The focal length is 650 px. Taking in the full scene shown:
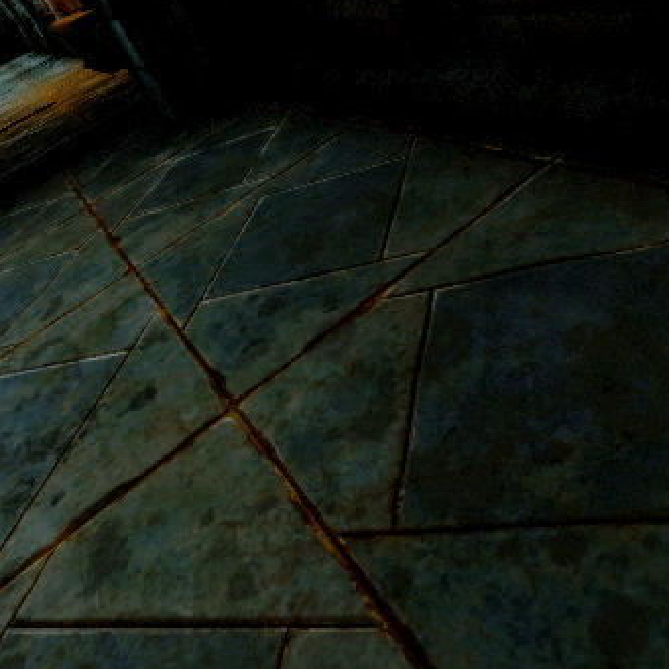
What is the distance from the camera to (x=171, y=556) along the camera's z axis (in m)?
1.17

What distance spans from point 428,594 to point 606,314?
0.55 metres

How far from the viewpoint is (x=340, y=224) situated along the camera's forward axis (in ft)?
5.80

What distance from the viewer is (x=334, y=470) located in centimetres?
114

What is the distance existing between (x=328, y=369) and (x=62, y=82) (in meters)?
7.67

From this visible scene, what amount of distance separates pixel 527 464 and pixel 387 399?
0.30 m

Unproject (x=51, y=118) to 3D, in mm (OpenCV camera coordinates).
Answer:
(-2521, -1957, 5642)

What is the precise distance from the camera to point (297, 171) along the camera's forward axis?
2177mm

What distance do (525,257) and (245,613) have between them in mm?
816

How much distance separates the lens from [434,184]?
171cm

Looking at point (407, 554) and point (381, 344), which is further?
point (381, 344)

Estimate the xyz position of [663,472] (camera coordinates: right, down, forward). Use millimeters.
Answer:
(435, 172, 889)

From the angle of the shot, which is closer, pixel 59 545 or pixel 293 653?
pixel 293 653

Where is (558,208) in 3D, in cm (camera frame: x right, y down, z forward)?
(50, -29, 140)

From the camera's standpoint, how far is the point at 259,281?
172 cm

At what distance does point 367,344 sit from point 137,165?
217cm

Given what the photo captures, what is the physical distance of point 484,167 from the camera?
1.66m

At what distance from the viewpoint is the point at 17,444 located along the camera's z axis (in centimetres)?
164

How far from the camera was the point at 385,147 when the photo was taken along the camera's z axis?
203 cm

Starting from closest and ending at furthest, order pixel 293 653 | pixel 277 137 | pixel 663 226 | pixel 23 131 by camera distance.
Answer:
1. pixel 293 653
2. pixel 663 226
3. pixel 277 137
4. pixel 23 131

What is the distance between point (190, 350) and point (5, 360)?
75cm

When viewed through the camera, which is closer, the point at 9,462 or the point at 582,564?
the point at 582,564

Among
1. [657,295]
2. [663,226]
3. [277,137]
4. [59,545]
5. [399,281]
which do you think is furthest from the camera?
[277,137]
